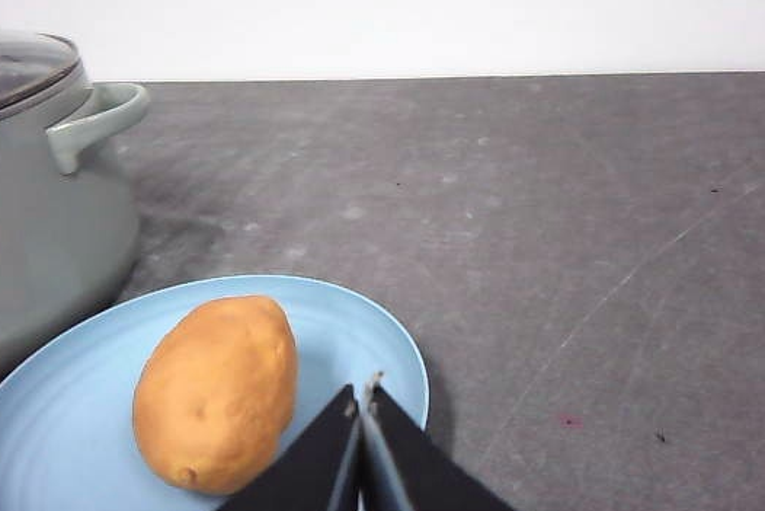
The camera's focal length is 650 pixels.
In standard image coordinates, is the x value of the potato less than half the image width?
Yes
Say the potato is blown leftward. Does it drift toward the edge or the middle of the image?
The edge
